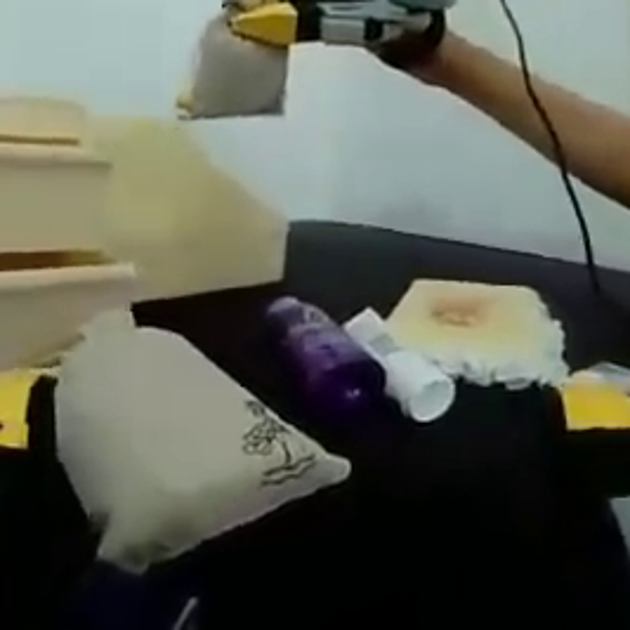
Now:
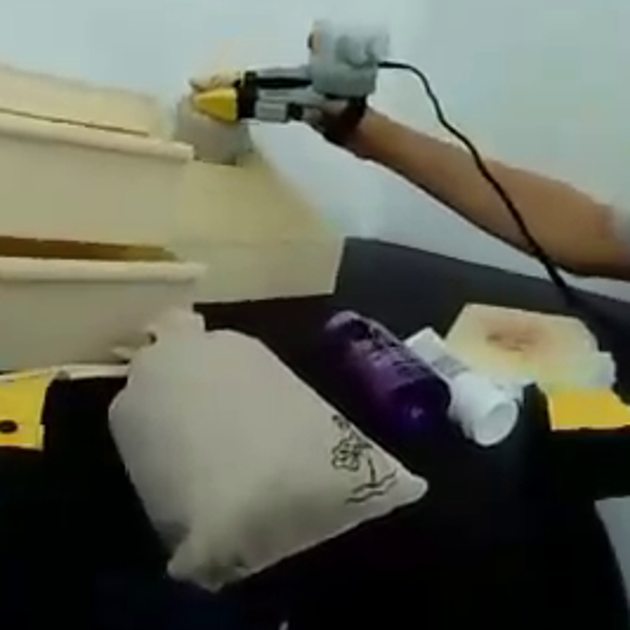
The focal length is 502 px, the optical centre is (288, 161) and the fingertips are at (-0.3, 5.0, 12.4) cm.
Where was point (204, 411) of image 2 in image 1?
[127, 404]
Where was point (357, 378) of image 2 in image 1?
[293, 363]
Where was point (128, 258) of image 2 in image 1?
[66, 264]
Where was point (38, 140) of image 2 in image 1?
out of view
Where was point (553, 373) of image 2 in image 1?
[500, 346]
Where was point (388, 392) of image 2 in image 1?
[319, 376]
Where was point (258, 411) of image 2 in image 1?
[176, 402]
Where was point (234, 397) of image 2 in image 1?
[156, 390]
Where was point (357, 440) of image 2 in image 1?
[272, 424]
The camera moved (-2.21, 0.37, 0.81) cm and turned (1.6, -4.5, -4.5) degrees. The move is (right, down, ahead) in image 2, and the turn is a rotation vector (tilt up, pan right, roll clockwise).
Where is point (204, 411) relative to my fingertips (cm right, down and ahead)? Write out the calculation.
Match in image 1: (127, 404)
Lens distortion: too large to triangulate
Depth ~ 13.3 cm
Right of the camera ~ -2.5 cm
Down from the camera ~ 7.3 cm
Offset = (right, down, depth) - fingertips = (-2.5, 7.3, 13.3) - (-0.3, 5.0, 12.4) = (-2.2, 2.3, 0.9) cm
Between the fingers? no
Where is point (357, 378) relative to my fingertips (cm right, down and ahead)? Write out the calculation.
Match in image 1: (293, 363)
Lens distortion: too large to triangulate
Depth ~ 24.2 cm
Right of the camera ~ 3.6 cm
Down from the camera ~ 11.3 cm
Offset = (right, down, depth) - fingertips = (3.6, 11.3, 24.2) - (-0.3, 5.0, 12.4) = (3.9, 6.3, 11.8) cm
Between the fingers? no
